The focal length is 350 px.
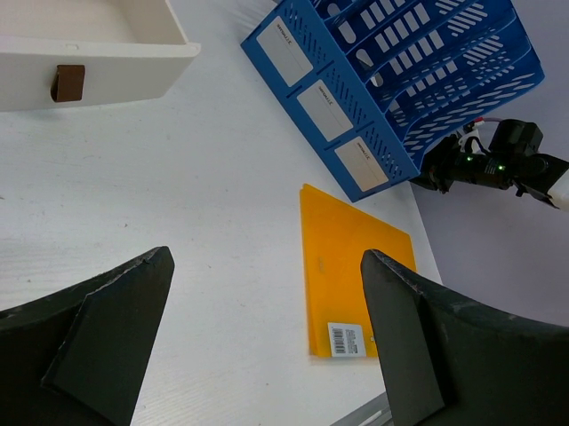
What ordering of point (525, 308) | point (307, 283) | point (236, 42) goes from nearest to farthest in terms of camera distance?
point (307, 283)
point (236, 42)
point (525, 308)

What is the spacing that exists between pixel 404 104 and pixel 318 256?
16.24 inches

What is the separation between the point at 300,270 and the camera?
0.46 metres

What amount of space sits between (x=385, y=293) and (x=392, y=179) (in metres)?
0.46

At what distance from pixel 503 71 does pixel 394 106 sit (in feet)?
0.64

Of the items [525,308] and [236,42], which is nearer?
[236,42]

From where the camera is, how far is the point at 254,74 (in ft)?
1.76

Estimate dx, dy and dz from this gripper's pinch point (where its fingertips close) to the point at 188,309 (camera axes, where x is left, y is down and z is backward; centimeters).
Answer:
(8.2, 7.4, -18.9)

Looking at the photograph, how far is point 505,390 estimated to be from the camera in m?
0.06

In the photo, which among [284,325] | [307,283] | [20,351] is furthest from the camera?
[307,283]

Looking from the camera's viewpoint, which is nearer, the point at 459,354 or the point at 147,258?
the point at 459,354

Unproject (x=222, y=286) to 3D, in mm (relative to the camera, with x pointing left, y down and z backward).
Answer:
(59, 75, -374)

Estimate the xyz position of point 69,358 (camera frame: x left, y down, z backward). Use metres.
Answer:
(0.048, 0.033, -0.079)

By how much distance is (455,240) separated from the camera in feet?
2.65

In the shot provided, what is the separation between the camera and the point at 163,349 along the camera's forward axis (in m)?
0.31

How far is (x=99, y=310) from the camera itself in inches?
3.62

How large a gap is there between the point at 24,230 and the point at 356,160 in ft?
1.47

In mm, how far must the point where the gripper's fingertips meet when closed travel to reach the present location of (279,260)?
298

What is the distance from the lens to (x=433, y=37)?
2.082ft

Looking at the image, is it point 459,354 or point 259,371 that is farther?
point 259,371

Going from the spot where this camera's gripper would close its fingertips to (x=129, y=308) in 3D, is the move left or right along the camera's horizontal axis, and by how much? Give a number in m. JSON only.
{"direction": "left", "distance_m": 0.042}

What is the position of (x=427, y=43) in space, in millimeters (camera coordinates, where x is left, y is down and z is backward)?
(-279, -324, -646)

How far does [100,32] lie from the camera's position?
1.218ft

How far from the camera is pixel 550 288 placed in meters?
0.69

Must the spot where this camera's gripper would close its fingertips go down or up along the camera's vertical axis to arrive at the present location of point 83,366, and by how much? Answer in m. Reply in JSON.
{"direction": "down", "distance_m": 0.020}

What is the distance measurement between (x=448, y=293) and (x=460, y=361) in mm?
29
